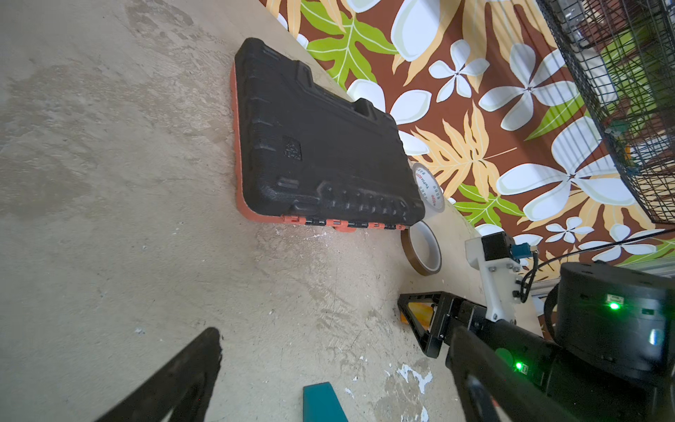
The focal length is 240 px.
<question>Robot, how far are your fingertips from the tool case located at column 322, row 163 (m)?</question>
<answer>0.180</answer>
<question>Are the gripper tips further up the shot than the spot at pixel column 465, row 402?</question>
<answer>yes</answer>
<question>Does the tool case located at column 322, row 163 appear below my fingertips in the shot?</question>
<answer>no</answer>
